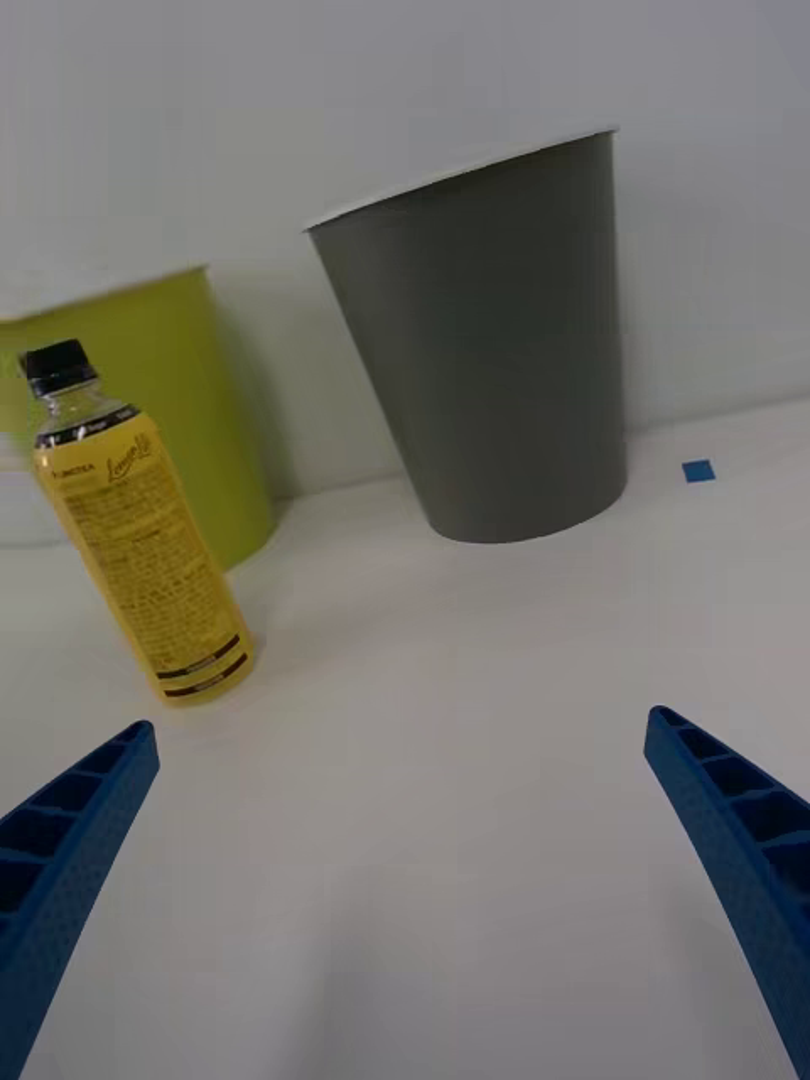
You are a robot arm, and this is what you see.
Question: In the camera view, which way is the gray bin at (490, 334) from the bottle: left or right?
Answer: right

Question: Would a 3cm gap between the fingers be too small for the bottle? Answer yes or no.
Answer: yes

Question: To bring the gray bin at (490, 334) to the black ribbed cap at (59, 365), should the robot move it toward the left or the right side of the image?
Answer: left

